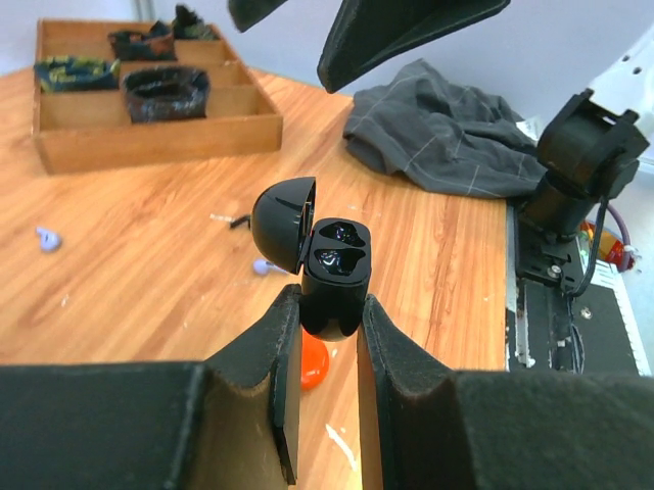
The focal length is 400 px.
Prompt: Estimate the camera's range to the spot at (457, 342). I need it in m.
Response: I'd estimate 0.343 metres.

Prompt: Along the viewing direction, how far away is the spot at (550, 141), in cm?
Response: 39.8 centimetres or so.

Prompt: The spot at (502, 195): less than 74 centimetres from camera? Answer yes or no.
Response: yes

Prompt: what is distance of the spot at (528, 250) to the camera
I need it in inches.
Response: About 17.2 inches from the camera.

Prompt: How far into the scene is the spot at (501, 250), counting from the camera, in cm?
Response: It's 44.3 centimetres away.

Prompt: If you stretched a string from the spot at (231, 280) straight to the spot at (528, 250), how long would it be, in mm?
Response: That's roughly 318 millimetres.

